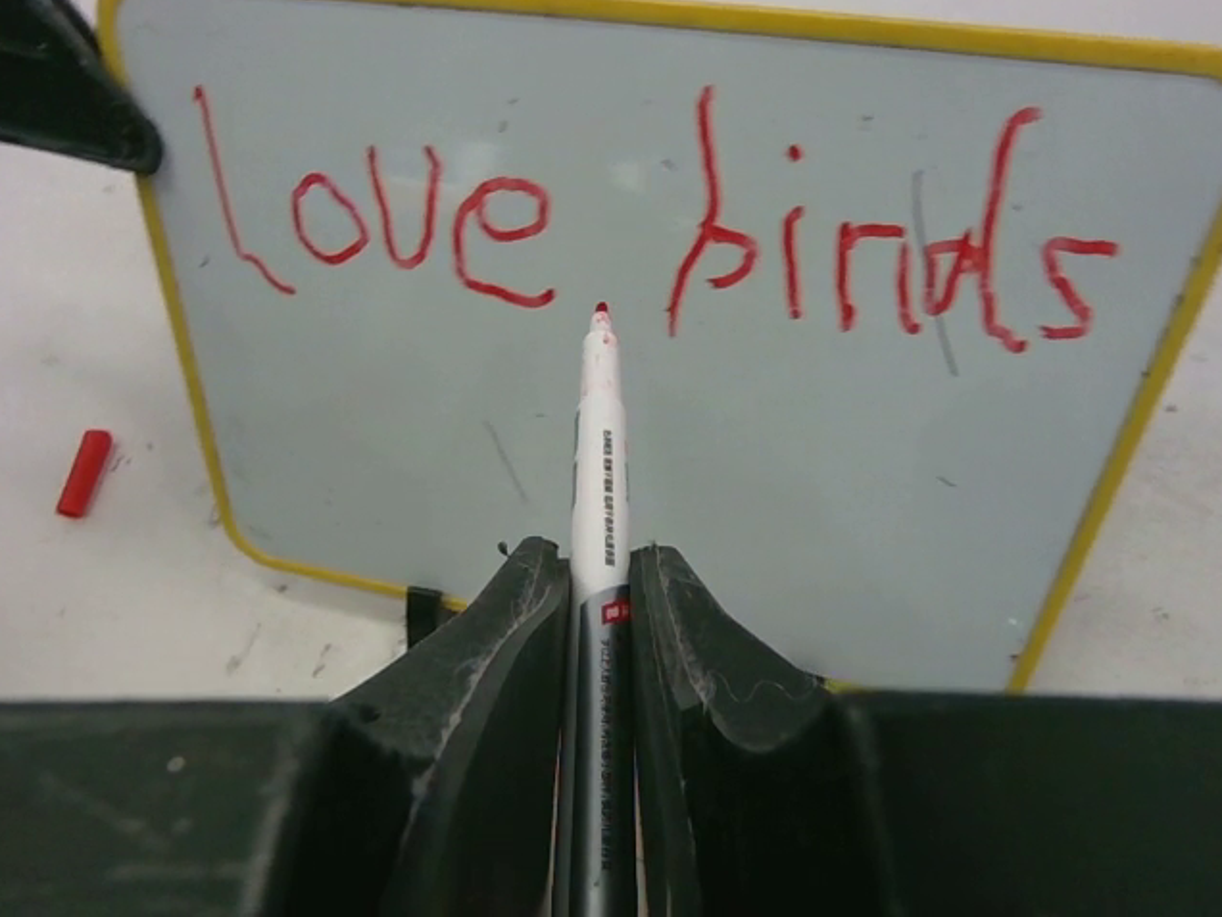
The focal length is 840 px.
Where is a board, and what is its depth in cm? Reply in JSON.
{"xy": [888, 216], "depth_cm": 20.5}
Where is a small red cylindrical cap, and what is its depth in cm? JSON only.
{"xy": [97, 441], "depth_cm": 39.0}
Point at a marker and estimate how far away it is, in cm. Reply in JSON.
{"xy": [594, 869], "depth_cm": 9.7}
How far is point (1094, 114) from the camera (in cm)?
18.2
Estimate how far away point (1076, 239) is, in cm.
19.6
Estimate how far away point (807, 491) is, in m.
0.254
